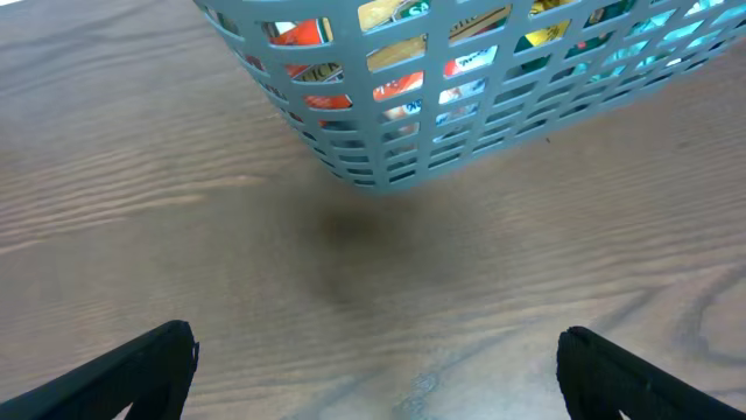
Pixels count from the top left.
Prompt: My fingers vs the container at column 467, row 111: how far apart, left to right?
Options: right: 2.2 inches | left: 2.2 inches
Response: right: 2.2 inches

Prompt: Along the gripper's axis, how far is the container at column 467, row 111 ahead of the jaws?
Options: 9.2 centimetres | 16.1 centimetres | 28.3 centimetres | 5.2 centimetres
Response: 16.1 centimetres

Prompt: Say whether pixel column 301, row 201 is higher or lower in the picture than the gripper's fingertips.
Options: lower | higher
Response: higher

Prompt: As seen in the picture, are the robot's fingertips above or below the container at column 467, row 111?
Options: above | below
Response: below

